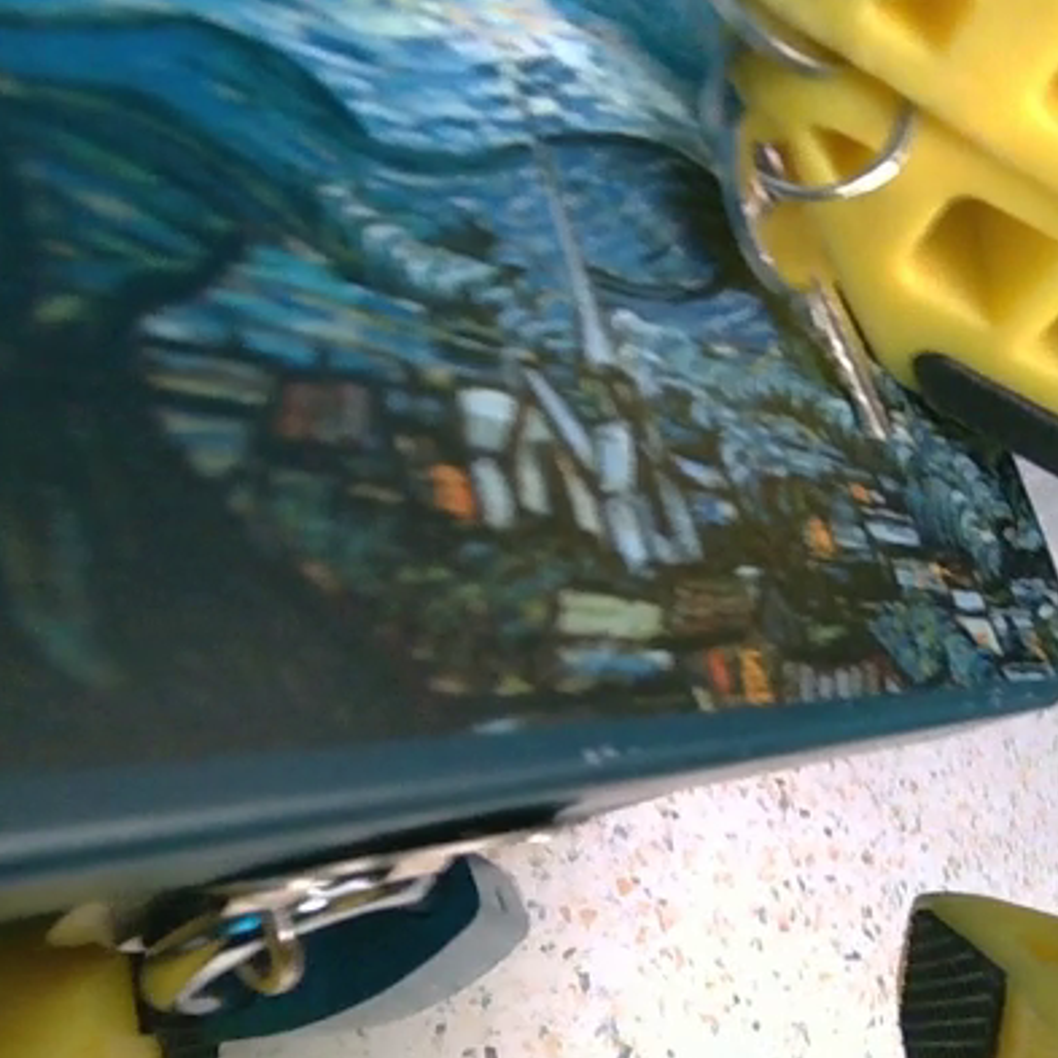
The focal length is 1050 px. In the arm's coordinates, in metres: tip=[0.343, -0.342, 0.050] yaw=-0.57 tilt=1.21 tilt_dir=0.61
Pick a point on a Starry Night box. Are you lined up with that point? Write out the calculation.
Starry Night box: at (354, 402)
Going straight down, the gripper lands at: (315, 998)
Offset right in the picture ~ -0.049 m (measured parallel to the ground, though from here the point appears right of the landing spot)
Offset up in the picture ~ 0.011 m
Picture right, in the arm's axes = (cos(yaw), sin(yaw)) = (cos(-0.57), sin(-0.57)) = (0.842, -0.540)
Picture up, in the arm's axes = (-sin(yaw), cos(yaw)) = (0.540, 0.842)
Move = offset right * picture right + offset up * picture up = -0.049 * (0.842, -0.540) + 0.011 * (0.540, 0.842) = (-0.035, 0.036) m
Target = tip + move = (0.343, -0.342) + (-0.035, 0.036) = (0.308, -0.306) m
Distance to move = sqrt((-0.035)**2 + 0.036**2) = 0.050 m
Lined up (within 0.02 m)? 0.050 >= 0.02, so no
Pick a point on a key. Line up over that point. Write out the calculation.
Key: at (843, 359)
Going straight down, the gripper lands at: (315, 998)
Offset right in the picture ~ -0.005 m (measured parallel to the ground, though from here the point appears right of the landing spot)
Offset up in the picture ~ 0.041 m
Picture right, in the arm's axes = (cos(yaw), sin(yaw)) = (cos(-0.57), sin(-0.57)) = (0.842, -0.540)
Picture up, in the arm's axes = (-sin(yaw), cos(yaw)) = (0.540, 0.842)
Move = offset right * picture right + offset up * picture up = -0.005 * (0.842, -0.540) + 0.041 * (0.540, 0.842) = (0.018, 0.037) m
Target = tip + move = (0.343, -0.342) + (0.018, 0.037) = (0.361, -0.305) m
Distance to move = sqrt(0.018**2 + 0.037**2) = 0.041 m
Lined up before the move (within 0.02 m)? 0.041 >= 0.02, so no
